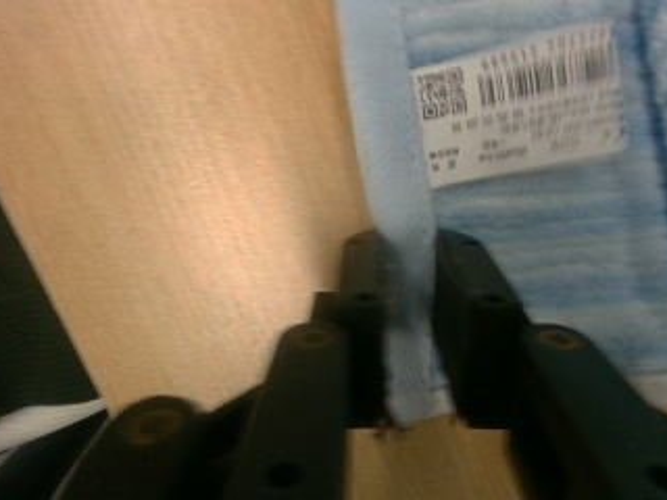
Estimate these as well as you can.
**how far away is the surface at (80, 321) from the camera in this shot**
Around 11.9 cm

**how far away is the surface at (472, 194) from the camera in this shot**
Around 9.1 cm

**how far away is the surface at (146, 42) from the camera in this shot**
Around 10.6 cm

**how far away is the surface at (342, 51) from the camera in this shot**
Around 10.3 cm

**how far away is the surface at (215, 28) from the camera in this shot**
Around 10.5 cm

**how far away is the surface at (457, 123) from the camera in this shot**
Around 8.8 cm

